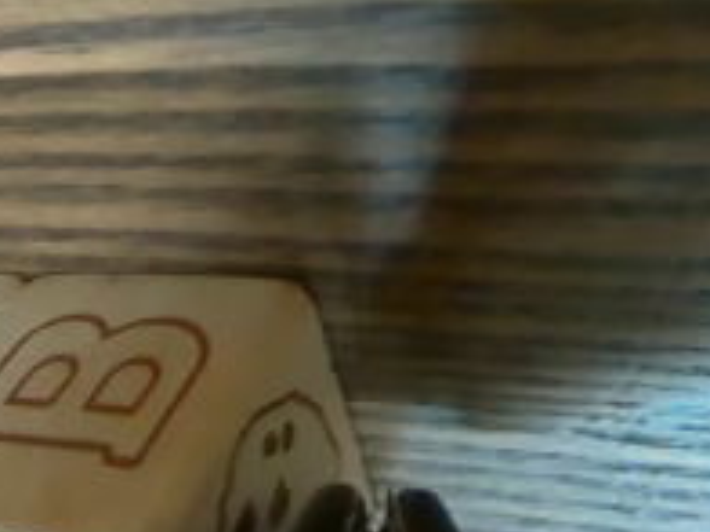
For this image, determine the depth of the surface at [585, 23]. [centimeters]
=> Roughly 7.8 cm
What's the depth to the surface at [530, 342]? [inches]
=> Roughly 3.8 in
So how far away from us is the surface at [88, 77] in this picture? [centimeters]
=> Roughly 9.6 cm
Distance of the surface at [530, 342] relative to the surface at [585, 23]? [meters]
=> Roughly 0.029 m
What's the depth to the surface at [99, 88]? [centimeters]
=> Roughly 9.6 cm
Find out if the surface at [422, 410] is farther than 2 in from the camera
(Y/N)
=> Y
